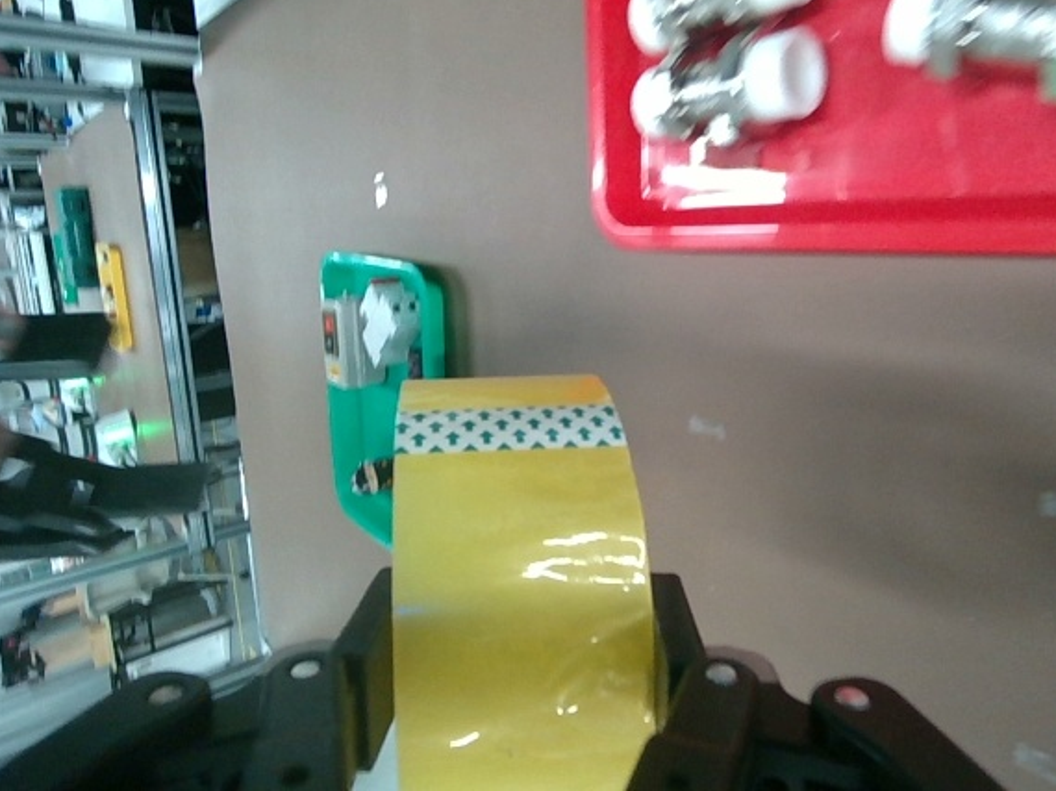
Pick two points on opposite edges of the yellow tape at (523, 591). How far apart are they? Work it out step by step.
Actual size ≈ 4.6 cm
Opposite edges: (395, 584), (649, 584)
Size in the image = 649 − 395 = 254 px
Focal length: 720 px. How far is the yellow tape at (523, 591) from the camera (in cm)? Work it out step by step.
Distance from the camera = focal length × actual size ÷ size in the image = 720 × 4.6 ÷ 254 = 13.0 cm
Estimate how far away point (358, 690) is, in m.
0.126
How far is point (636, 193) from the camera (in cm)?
48.1
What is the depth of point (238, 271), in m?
1.223
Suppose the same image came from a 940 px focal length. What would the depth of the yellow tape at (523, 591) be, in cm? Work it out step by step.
Distance from the camera = focal length × actual size ÷ size in the image = 940 × 4.6 ÷ 254 = 17.0 cm
